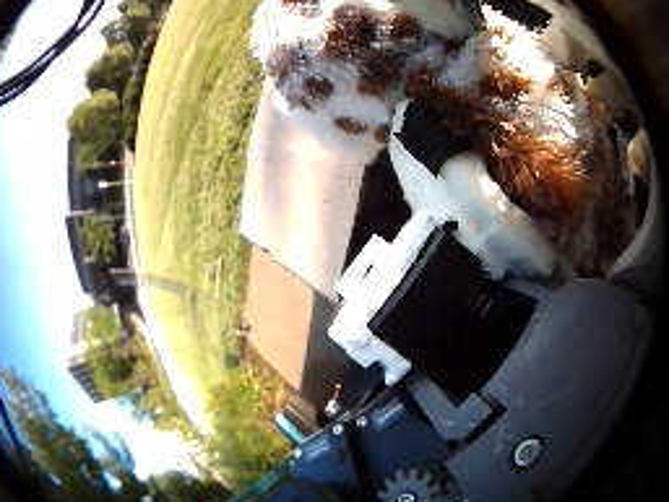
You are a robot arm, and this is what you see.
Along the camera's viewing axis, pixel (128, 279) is one hundred nine centimetres out.
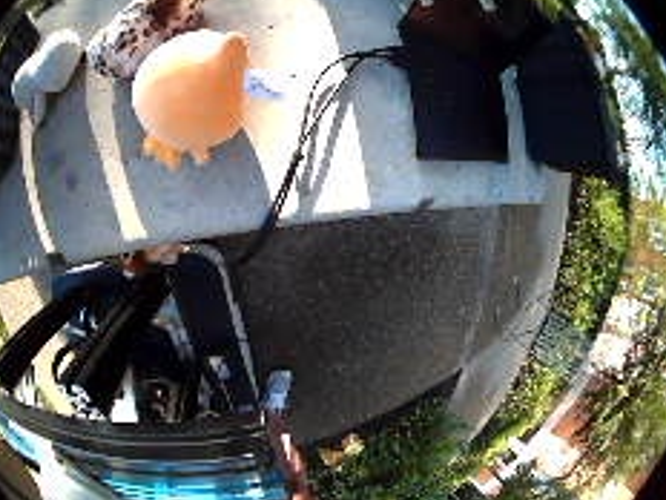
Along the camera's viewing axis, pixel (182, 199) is twenty-two centimetres out.
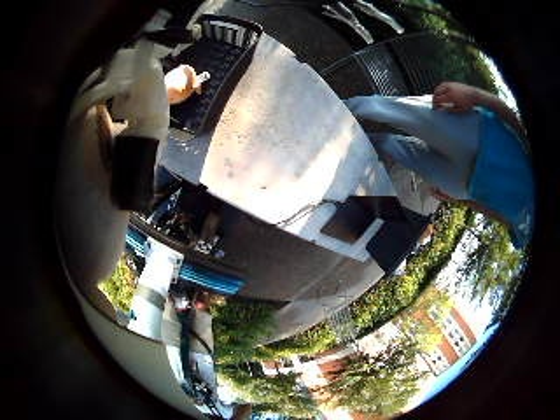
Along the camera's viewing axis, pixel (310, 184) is fifty-five centimetres out.
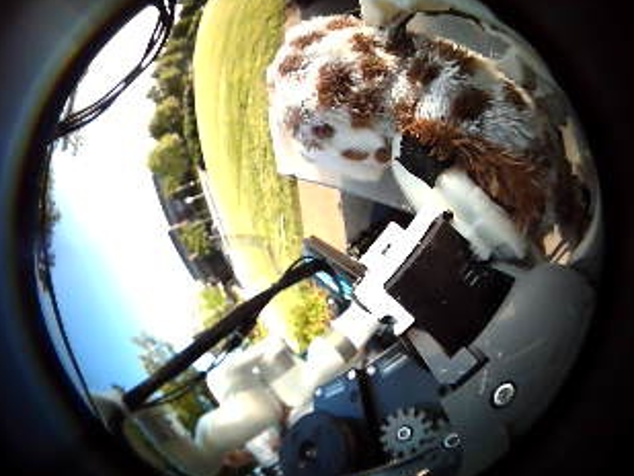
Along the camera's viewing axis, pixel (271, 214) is two hundred fifty-four centimetres out.
